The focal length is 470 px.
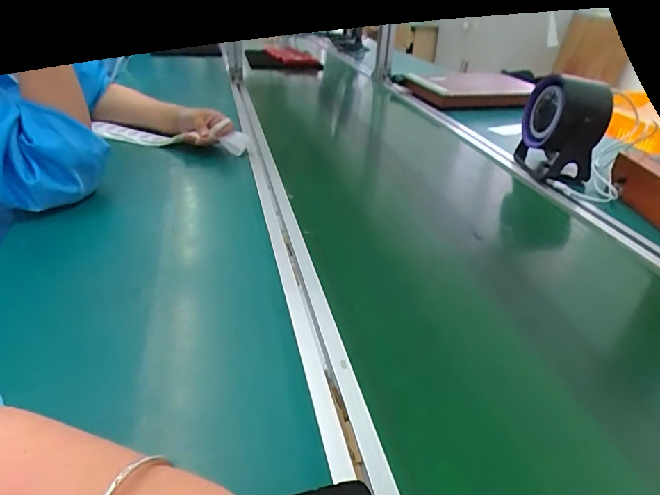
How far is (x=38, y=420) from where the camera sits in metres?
0.261

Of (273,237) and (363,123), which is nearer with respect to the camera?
(273,237)

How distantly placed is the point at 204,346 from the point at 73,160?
1.109ft

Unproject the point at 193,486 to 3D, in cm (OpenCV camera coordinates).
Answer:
(-6.9, 12.1, 23.6)

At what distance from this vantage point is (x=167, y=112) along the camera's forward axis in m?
0.920

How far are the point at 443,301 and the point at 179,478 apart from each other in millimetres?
480

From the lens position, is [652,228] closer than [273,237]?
No

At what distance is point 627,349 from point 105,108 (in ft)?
3.866

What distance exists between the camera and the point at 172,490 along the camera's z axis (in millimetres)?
230

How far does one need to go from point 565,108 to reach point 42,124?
741mm

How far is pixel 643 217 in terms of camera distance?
701 mm

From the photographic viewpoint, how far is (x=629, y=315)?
0.770 metres

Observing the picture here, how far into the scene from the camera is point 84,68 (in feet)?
3.214

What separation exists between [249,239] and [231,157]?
163 millimetres

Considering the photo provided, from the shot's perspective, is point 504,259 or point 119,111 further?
point 119,111

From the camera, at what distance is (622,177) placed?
754 mm

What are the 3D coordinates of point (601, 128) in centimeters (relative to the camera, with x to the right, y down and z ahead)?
(44.1, -19.4, 75.8)

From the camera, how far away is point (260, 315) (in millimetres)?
773

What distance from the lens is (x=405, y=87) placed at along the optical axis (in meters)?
1.397

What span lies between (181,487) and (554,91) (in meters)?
0.796

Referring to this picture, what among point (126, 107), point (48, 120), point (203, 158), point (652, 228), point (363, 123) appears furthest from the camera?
point (363, 123)

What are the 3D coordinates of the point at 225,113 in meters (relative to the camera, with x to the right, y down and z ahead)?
(-0.198, -0.253, 0.882)

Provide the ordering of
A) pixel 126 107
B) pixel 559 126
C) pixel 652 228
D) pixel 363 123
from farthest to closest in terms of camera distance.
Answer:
pixel 363 123
pixel 126 107
pixel 559 126
pixel 652 228
